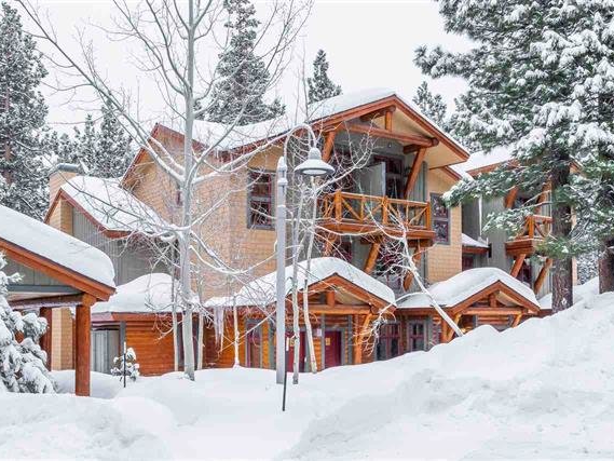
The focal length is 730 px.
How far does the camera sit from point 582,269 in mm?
50153

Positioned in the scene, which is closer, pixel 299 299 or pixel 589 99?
pixel 589 99

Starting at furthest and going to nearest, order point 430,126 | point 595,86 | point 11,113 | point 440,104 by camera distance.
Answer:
point 440,104 → point 11,113 → point 430,126 → point 595,86

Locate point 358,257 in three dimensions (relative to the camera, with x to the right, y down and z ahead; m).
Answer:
(1.68, 0.87, 23.63)

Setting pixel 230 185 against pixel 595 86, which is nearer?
pixel 595 86

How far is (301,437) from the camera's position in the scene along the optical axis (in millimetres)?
9109

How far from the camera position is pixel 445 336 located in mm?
22699

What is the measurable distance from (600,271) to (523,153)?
10.1ft

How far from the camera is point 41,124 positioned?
3472 cm

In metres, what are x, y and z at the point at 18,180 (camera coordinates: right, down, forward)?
(-13.56, -2.34, 34.18)

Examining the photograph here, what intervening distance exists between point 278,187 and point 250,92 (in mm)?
2497

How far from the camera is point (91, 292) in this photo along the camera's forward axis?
12831 millimetres

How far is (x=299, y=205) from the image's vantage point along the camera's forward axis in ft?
50.6

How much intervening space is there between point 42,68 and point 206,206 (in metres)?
18.7

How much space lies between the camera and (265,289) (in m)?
17.7

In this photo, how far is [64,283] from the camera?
42.2 ft

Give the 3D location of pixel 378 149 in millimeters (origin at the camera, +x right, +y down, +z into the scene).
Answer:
(2328, -2646, 23867)

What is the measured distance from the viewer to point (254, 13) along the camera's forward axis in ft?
132

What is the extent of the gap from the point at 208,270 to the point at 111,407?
11.1 metres

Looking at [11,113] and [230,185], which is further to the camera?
[11,113]

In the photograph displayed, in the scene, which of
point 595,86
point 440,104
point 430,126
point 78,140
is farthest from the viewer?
point 440,104

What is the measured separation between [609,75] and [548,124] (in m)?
1.44

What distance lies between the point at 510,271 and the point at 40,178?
21.9 meters
